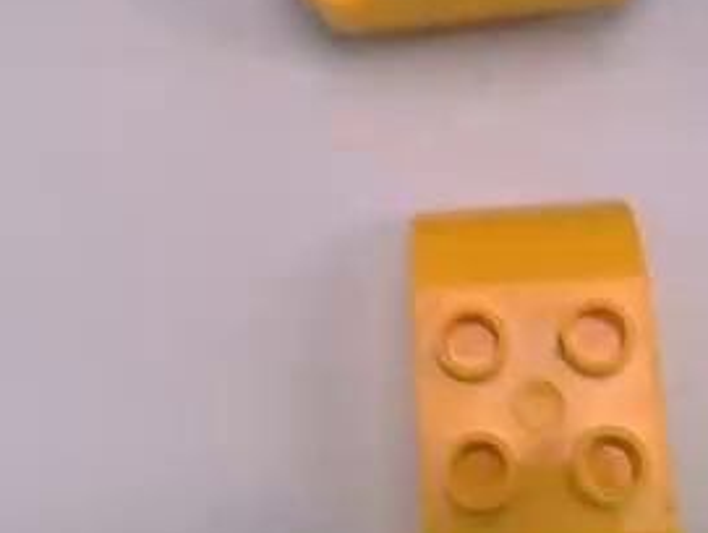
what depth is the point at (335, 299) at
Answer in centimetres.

About 16.1 cm.

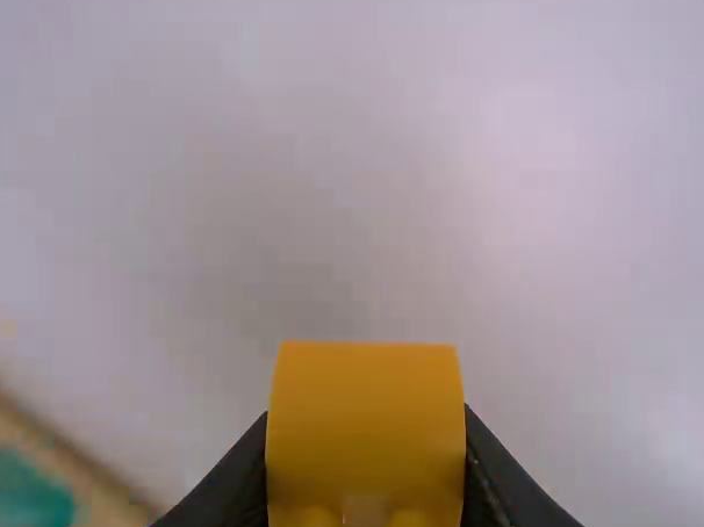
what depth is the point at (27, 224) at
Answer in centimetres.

About 16.9 cm.

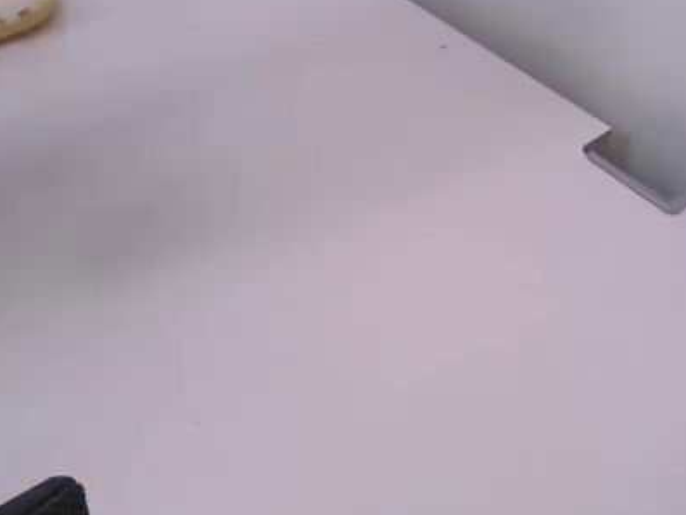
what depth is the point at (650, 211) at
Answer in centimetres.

About 33.3 cm.

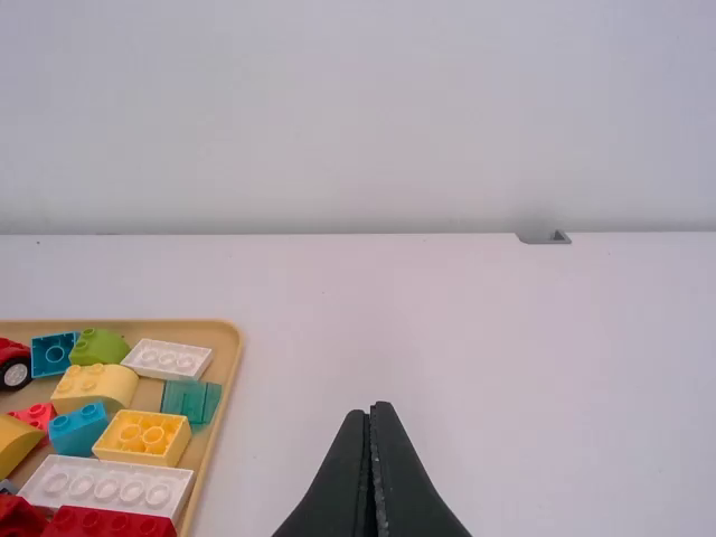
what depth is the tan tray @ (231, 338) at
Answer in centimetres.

About 39.1 cm.

